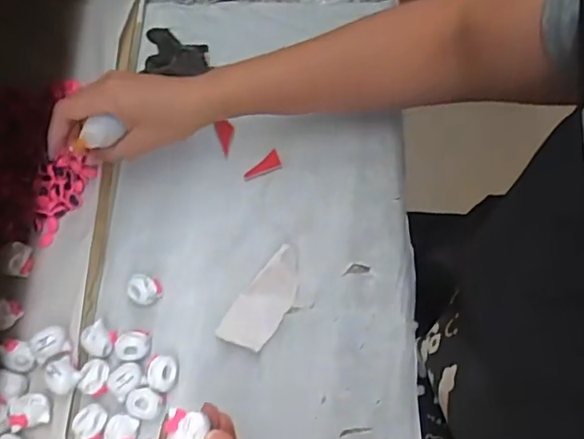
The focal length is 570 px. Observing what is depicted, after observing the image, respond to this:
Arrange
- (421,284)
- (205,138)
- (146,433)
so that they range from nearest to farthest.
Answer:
(146,433) → (421,284) → (205,138)

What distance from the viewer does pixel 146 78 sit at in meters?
0.42

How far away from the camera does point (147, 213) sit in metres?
0.48

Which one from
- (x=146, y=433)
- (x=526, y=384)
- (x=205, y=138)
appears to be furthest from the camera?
(x=205, y=138)

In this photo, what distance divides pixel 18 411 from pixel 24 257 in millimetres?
118

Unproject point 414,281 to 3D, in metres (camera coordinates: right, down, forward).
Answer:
(0.095, 0.049, 0.444)

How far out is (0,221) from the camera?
452mm

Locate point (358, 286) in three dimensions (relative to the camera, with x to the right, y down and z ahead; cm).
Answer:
(5.1, 5.2, 44.0)

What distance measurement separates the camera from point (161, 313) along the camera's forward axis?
436 mm

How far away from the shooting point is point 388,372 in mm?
416

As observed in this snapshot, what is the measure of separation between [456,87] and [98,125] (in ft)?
0.88

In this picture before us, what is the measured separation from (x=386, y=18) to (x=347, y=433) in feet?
0.99

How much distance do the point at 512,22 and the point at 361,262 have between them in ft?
0.67

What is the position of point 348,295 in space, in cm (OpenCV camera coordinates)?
(4.4, 5.8, 43.8)

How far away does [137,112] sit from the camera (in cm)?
41.1

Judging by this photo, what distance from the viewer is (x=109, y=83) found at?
400 millimetres

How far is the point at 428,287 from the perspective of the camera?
42.7cm

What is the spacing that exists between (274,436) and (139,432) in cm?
9.4

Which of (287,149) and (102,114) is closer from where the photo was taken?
(102,114)

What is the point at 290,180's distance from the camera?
478 millimetres

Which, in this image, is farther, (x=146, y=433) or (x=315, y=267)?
(x=315, y=267)

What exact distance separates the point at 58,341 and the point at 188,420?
174 mm

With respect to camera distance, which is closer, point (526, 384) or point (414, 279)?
point (526, 384)
